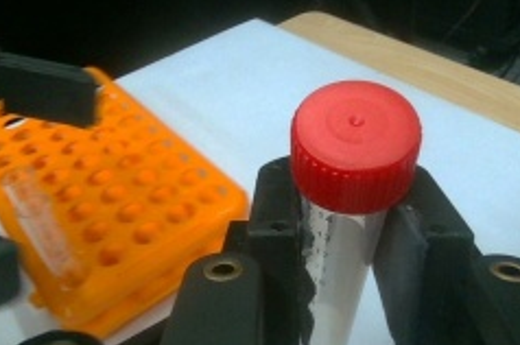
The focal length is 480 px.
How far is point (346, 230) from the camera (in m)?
0.082
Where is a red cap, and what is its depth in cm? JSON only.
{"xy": [355, 132], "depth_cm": 7.4}
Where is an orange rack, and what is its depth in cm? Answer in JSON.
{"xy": [114, 204], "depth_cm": 29.0}
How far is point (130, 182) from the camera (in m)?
0.305
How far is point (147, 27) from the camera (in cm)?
105.4
